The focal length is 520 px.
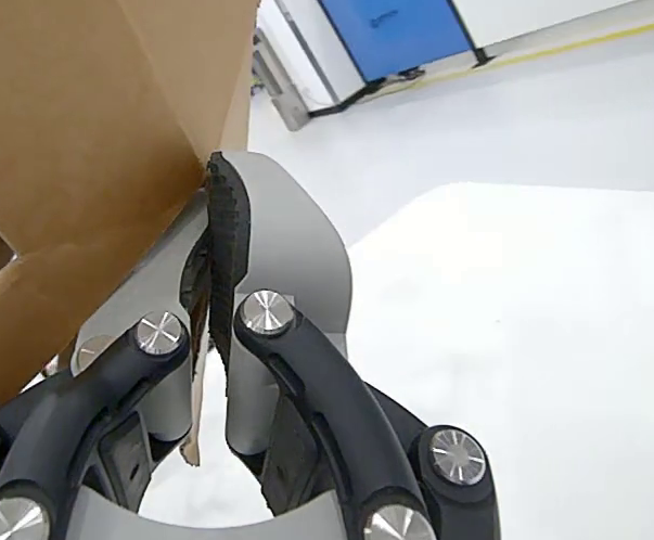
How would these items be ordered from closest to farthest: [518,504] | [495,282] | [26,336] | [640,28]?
1. [26,336]
2. [518,504]
3. [495,282]
4. [640,28]

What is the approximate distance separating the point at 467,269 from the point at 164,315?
1.606ft

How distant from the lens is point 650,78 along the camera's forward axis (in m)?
2.22

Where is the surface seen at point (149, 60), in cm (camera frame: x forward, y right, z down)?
(9.1, -3.5, -4.0)

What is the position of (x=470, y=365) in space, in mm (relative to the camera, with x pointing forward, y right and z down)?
(444, 104, 74)

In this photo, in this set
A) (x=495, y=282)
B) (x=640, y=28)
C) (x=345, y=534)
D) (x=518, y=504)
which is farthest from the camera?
(x=640, y=28)

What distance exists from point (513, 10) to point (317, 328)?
12.500 feet

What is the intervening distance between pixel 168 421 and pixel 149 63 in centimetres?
6.5

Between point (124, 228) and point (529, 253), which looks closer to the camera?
point (124, 228)

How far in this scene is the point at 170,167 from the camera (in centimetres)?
10.4

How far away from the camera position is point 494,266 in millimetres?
531

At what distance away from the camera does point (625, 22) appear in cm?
285.7

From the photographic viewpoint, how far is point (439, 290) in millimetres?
545

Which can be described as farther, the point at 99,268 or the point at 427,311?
the point at 427,311

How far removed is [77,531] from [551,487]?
32.2 centimetres

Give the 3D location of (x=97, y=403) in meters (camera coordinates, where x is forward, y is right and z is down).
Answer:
(0.074, -0.034, 0.020)

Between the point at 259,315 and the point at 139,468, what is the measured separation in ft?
0.11

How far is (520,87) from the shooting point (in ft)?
9.63

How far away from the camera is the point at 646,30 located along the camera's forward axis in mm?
2637

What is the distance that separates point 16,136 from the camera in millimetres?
79

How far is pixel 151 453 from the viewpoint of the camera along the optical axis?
0.09m

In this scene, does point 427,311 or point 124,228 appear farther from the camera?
point 427,311
